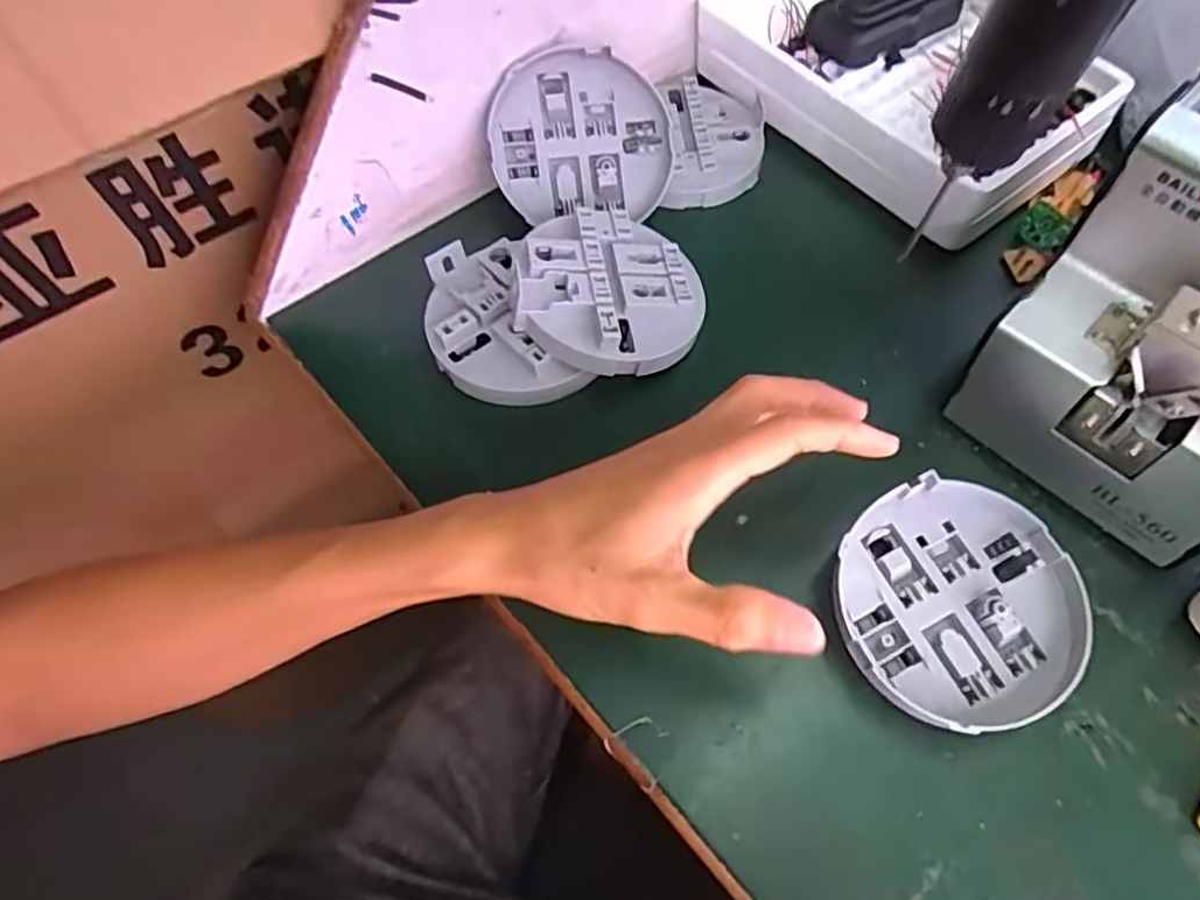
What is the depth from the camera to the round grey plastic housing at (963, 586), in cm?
31.0
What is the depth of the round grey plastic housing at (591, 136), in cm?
41.5
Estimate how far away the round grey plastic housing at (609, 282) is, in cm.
37.3
